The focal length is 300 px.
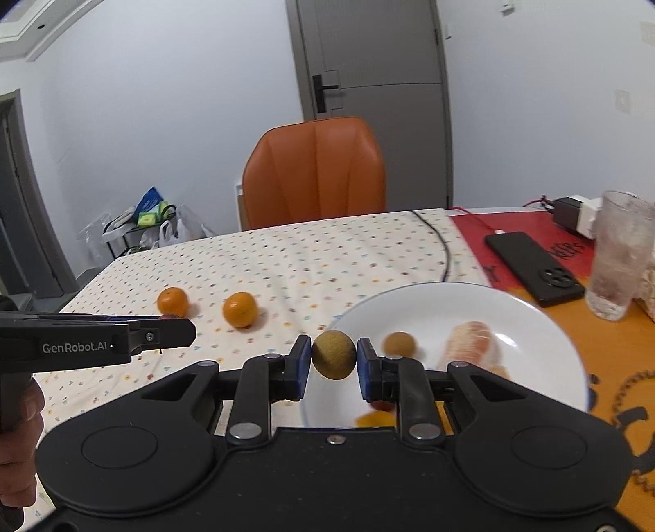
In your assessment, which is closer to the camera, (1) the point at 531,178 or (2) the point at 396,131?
(1) the point at 531,178

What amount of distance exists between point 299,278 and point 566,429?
364 millimetres

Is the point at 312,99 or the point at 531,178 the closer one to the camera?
the point at 531,178

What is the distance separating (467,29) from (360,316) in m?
1.554

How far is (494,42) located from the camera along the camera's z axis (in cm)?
85.5

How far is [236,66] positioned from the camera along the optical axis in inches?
58.87

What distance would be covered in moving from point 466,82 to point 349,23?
76.8 centimetres

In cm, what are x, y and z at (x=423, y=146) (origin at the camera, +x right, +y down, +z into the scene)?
(54.3, -77.4, 175.2)

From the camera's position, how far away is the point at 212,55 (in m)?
1.445

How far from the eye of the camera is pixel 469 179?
5.085ft

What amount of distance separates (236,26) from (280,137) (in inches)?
46.22

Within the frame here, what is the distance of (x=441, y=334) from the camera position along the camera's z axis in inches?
10.19

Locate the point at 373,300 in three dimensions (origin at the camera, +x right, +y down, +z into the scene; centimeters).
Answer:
(3.3, 2.7, 27.2)

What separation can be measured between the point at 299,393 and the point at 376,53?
1.907 meters

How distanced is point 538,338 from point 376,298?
0.150 meters

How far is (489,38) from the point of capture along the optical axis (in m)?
0.876

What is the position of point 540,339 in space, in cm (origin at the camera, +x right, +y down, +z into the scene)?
(16.7, 5.7, 20.5)

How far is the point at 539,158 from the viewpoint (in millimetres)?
827

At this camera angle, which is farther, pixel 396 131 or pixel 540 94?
pixel 396 131

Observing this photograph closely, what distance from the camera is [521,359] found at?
0.209 meters

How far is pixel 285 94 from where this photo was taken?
160.9 cm

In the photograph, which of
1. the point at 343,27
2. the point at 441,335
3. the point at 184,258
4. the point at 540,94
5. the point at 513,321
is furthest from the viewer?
the point at 343,27

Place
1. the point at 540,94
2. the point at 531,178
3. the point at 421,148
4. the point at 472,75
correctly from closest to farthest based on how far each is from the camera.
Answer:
the point at 540,94
the point at 531,178
the point at 472,75
the point at 421,148
